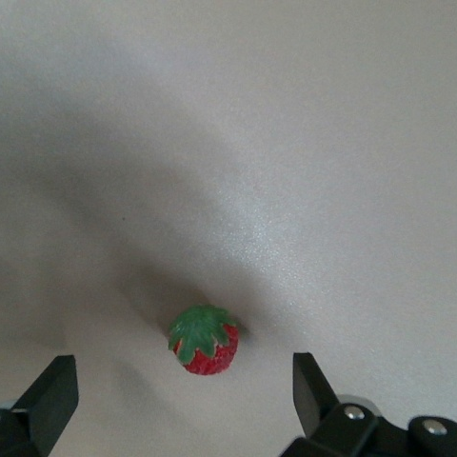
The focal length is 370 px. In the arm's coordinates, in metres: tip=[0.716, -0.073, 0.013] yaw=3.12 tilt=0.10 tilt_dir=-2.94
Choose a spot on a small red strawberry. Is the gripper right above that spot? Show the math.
Small red strawberry: pixel (204, 332)
Spot straight below the gripper: (185, 364)
Gap right in the picture ~ 0.009 m
Gap up in the picture ~ 0.014 m
Picture right, in the arm's axes = (cos(yaw), sin(yaw)) = (cos(3.12), sin(3.12)) = (-1.000, 0.022)
Picture up, in the arm's axes = (-sin(yaw), cos(yaw)) = (-0.022, -1.000)
Move = gap right * picture right + gap up * picture up = 0.009 * (-1.000, 0.022) + 0.014 * (-0.022, -1.000) = (-0.009, -0.014) m
New position = tip + move = (0.716, -0.073) + (-0.009, -0.014) = (0.707, -0.087) m
Length of the move = sqrt((-0.009)**2 + (-0.014)**2) = 0.017 m
Lined up (within 0.02 m)? 0.017 < 0.02, so yes
